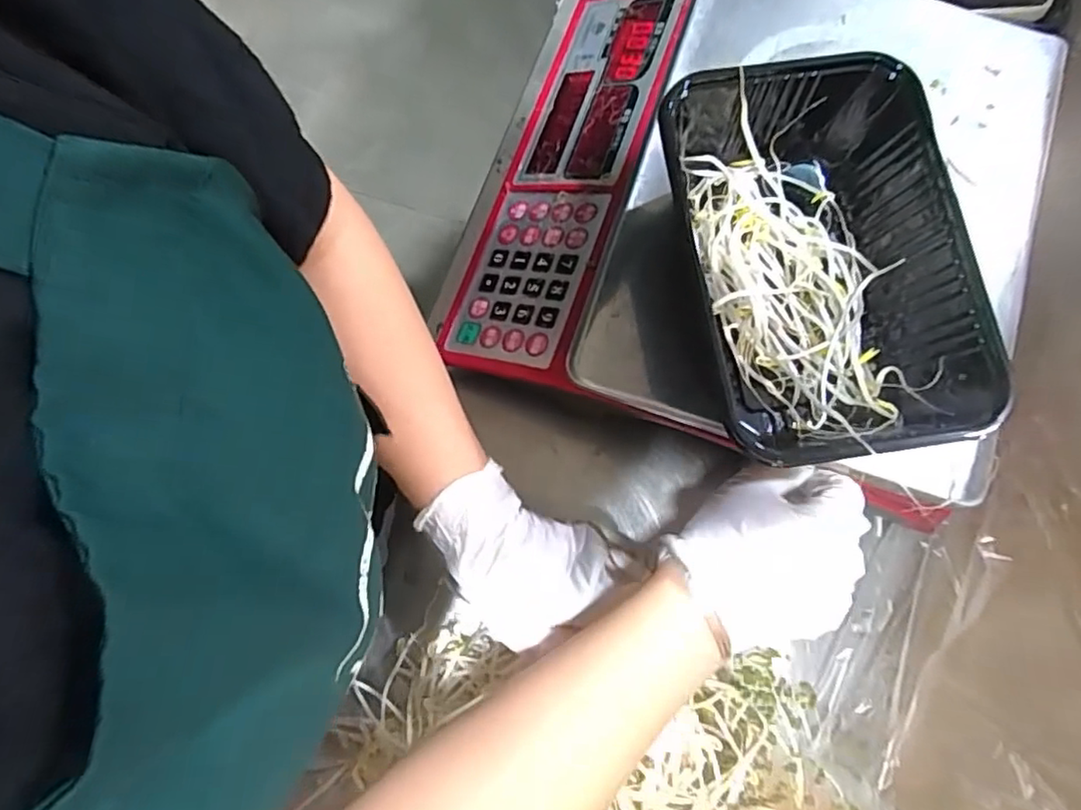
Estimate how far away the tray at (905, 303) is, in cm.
29.4
